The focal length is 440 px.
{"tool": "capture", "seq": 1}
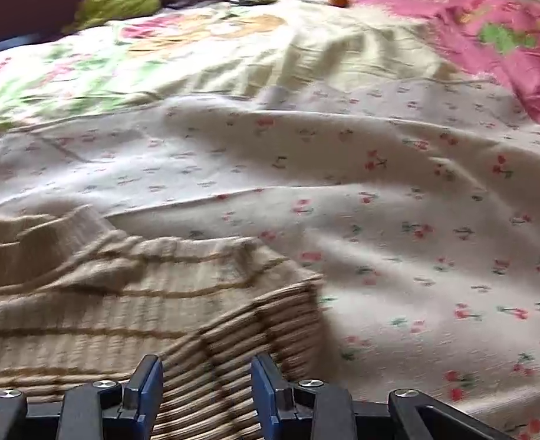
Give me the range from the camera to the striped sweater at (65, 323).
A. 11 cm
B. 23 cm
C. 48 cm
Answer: B. 23 cm
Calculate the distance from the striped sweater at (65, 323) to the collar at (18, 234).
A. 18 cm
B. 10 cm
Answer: B. 10 cm
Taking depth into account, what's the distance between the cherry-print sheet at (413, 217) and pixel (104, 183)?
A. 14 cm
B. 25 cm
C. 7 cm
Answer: B. 25 cm
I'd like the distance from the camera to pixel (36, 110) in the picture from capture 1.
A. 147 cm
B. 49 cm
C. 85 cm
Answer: B. 49 cm
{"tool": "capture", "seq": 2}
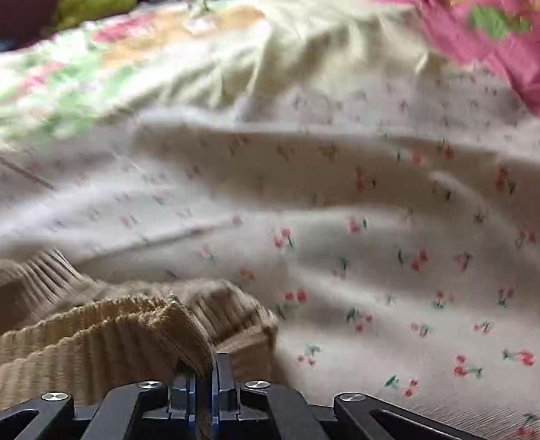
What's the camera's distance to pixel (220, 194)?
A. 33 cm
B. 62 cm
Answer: A. 33 cm
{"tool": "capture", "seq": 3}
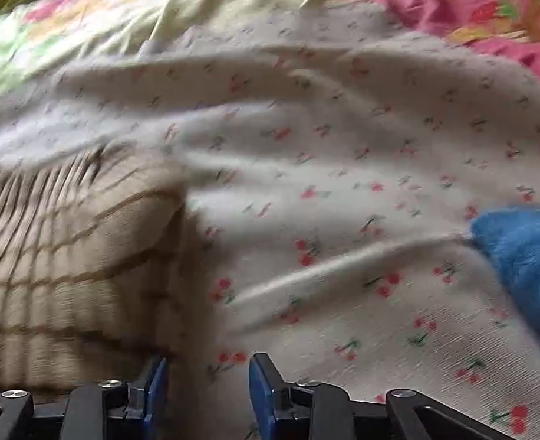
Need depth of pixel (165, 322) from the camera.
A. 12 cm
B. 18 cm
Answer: B. 18 cm
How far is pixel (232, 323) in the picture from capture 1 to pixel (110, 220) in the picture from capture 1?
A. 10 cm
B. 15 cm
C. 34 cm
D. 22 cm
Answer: B. 15 cm
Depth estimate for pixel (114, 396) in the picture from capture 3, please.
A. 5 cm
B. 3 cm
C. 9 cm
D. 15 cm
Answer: C. 9 cm
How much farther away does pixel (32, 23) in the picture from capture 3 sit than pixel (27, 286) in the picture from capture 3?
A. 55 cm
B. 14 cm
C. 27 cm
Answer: A. 55 cm
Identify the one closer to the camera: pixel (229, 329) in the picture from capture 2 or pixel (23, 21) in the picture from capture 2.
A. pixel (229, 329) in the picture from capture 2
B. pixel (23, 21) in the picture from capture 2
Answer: A. pixel (229, 329) in the picture from capture 2
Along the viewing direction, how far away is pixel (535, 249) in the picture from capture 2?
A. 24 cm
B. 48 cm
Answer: A. 24 cm
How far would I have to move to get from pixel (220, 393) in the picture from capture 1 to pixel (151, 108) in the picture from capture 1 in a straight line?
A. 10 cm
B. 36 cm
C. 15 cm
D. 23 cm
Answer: B. 36 cm
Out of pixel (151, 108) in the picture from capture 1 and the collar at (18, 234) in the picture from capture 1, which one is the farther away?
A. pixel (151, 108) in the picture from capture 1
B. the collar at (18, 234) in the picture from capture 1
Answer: A. pixel (151, 108) in the picture from capture 1
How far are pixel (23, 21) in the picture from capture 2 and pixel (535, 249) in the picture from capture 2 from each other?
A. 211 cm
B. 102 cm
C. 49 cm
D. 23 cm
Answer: A. 211 cm
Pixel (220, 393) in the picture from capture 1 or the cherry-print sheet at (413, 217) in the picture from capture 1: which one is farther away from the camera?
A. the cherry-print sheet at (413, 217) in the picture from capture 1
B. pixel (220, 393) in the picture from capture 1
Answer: A. the cherry-print sheet at (413, 217) in the picture from capture 1
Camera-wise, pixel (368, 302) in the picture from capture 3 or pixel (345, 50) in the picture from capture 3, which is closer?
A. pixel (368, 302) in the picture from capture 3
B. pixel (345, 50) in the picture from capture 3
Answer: A. pixel (368, 302) in the picture from capture 3
